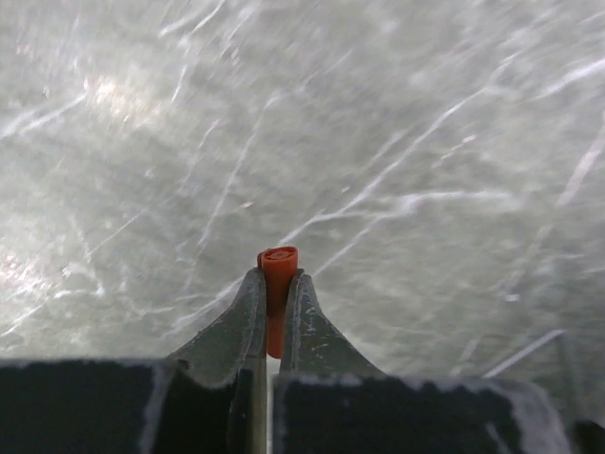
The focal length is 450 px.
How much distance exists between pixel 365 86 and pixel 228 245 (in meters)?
0.127

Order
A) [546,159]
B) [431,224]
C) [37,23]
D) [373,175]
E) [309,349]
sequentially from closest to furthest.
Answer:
1. [309,349]
2. [37,23]
3. [373,175]
4. [431,224]
5. [546,159]

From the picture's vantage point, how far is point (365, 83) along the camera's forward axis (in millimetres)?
275

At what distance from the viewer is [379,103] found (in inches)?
11.02

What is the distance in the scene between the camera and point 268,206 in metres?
0.268

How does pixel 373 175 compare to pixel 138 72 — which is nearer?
pixel 138 72

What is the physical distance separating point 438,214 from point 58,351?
246 millimetres

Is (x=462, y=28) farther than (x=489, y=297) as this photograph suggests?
No

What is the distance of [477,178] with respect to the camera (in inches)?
12.33

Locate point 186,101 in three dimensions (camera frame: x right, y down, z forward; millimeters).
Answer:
(-63, -68, 244)

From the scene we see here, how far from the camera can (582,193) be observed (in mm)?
347

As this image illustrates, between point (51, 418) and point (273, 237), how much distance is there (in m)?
0.240

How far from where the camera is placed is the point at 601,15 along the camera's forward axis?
0.325m

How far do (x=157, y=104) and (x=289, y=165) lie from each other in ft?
0.263

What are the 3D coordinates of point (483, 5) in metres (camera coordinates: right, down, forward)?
(0.118, -0.144, 0.292)

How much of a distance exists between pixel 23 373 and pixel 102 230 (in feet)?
0.732

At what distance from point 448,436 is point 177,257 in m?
0.239

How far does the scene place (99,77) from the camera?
228mm

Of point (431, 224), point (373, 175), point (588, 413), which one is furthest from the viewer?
point (588, 413)

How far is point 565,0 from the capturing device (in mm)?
312

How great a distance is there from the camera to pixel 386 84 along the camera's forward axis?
280 millimetres

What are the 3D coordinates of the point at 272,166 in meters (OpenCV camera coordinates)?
(-0.018, -0.035, 0.265)

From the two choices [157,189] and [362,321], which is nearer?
[157,189]
